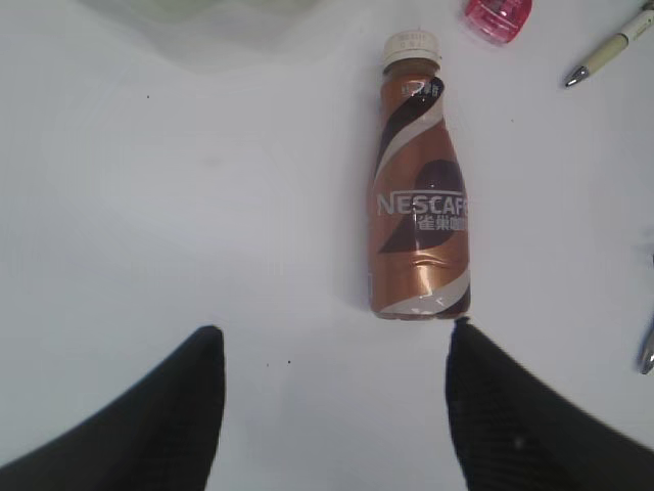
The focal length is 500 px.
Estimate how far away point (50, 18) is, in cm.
29.3
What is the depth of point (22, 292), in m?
0.28
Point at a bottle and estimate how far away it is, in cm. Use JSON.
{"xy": [416, 194], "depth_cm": 26.7}
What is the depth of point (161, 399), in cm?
8.5
